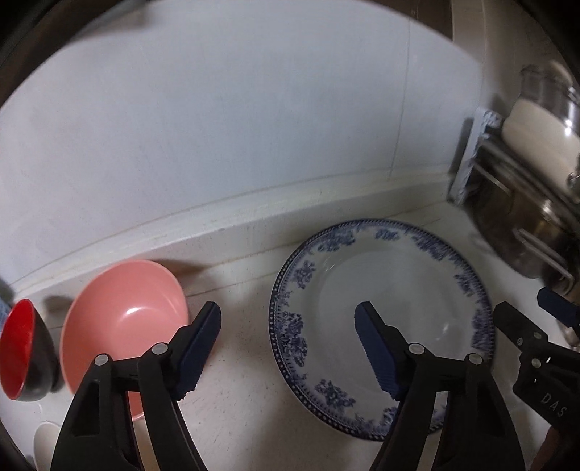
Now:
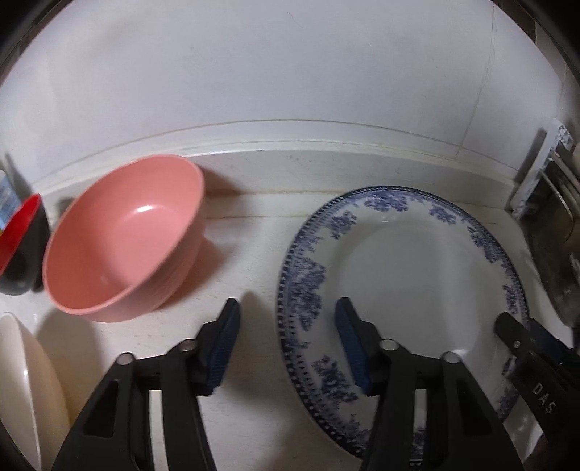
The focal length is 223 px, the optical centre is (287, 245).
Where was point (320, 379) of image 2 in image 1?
[324, 396]
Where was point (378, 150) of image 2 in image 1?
[320, 199]
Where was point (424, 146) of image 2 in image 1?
[358, 180]
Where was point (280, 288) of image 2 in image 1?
[272, 341]
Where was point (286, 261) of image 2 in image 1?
[270, 319]
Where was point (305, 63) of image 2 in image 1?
[243, 143]
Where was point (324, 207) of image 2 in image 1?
[286, 263]
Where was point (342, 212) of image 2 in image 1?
[302, 263]
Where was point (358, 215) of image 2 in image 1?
[315, 261]
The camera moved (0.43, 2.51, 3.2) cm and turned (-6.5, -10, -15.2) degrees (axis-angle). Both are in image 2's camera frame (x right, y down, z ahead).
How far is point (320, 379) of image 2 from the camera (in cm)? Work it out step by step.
Match in image 1: (324, 396)
Lens distortion: too large to triangulate
Depth ≈ 8.8 cm
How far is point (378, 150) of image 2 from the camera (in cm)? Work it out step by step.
Match in image 1: (320, 199)
Lens distortion: too large to triangulate
Depth ≈ 15.6 cm
